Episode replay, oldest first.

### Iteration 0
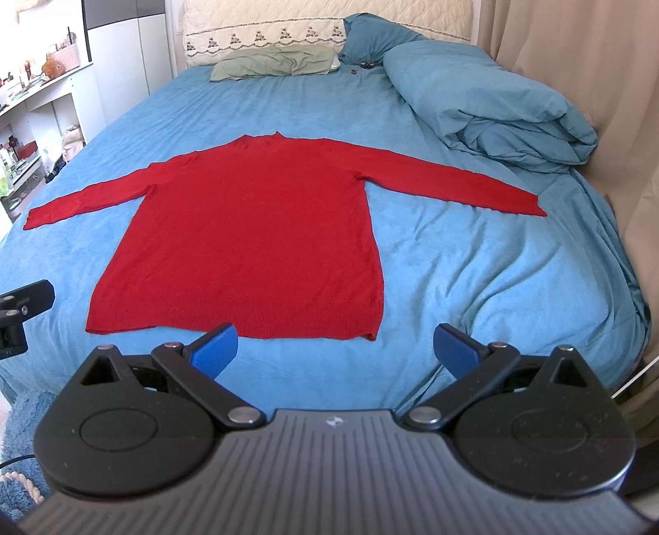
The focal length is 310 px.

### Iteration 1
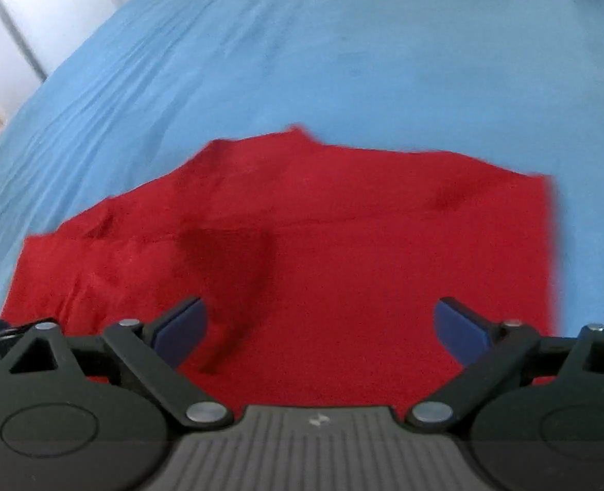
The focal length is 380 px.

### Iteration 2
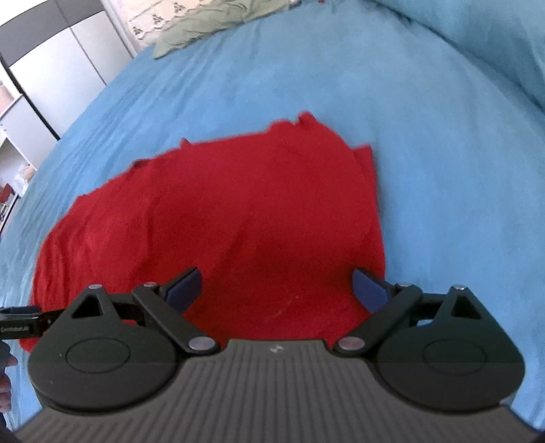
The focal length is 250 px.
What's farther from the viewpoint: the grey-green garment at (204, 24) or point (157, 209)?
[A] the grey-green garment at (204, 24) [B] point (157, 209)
A
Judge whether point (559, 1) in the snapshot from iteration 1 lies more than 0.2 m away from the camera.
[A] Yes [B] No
A
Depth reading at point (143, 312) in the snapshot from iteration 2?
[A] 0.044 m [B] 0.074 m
B
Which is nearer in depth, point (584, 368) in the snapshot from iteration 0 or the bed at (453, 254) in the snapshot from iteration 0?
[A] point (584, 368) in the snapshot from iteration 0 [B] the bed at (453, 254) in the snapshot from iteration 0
A
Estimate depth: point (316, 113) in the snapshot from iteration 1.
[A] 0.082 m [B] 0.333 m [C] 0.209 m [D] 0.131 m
B
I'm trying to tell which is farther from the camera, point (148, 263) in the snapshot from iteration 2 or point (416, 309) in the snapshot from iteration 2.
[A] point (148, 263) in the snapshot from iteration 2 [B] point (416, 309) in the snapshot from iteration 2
A
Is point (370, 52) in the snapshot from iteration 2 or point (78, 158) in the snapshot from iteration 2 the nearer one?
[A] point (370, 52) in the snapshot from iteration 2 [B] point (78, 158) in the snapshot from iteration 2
A
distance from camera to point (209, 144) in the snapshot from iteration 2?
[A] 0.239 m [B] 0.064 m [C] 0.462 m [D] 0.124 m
A
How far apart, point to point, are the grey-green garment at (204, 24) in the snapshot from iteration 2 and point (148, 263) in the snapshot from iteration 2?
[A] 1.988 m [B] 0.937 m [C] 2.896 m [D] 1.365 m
B
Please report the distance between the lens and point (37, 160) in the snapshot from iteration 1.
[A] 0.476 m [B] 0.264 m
A
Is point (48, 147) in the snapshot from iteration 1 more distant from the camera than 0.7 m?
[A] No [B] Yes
A
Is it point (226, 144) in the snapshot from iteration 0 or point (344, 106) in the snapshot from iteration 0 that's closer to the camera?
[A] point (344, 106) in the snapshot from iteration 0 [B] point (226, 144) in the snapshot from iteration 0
B
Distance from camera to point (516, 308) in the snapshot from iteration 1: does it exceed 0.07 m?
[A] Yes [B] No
A
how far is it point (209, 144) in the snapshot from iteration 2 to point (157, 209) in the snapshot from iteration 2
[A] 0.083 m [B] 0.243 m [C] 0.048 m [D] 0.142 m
A
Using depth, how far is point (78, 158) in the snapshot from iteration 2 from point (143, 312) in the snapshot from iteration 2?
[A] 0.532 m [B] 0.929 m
A
